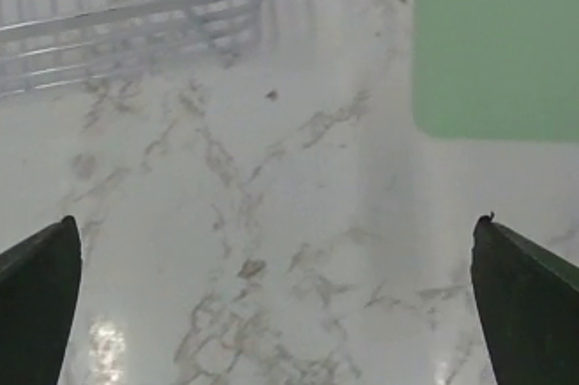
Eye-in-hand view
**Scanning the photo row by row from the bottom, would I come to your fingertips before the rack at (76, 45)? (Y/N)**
Y.

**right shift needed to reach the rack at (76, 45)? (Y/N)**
N.

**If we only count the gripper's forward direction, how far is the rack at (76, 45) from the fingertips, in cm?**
18.4

